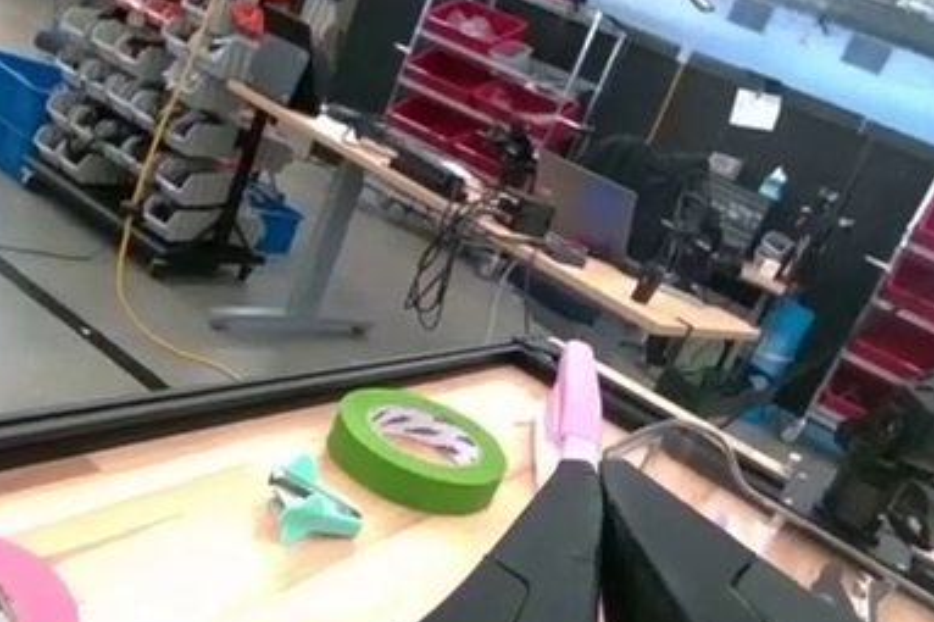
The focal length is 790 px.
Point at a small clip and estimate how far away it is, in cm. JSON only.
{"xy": [315, 513], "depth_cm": 41.9}
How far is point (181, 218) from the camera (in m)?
2.959
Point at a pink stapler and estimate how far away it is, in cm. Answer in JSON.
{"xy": [569, 418], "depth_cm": 60.4}
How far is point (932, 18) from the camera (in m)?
4.376
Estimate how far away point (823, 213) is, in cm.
459.4
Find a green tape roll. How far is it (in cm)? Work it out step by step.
Location: (445, 489)
Endpoints: (335, 423), (498, 482)
Size in the image = sqrt((498 - 335)^2 + (482 - 423)^2) = 173 px
Real size: about 11.2 cm
Depth = focal length * real size / size in the image = 790 * 11.2 / 173 = 51.1 cm
